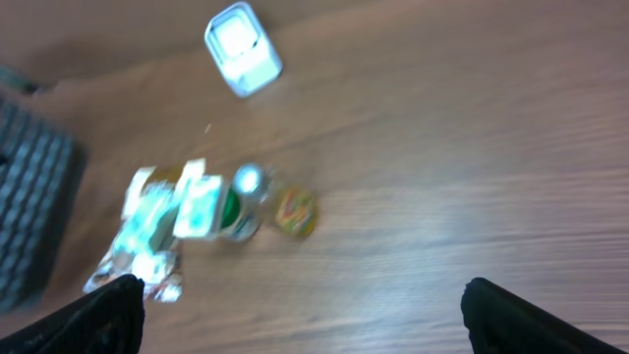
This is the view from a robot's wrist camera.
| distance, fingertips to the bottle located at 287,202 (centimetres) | 27 |
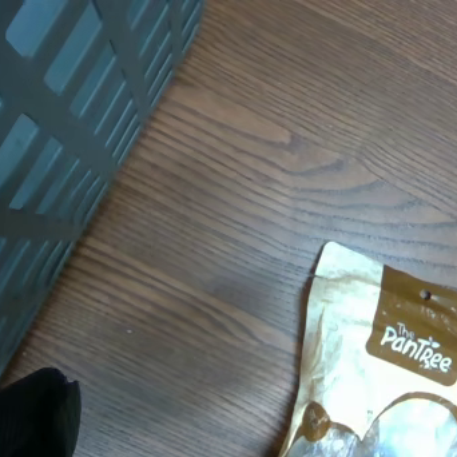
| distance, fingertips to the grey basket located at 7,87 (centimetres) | 10 |
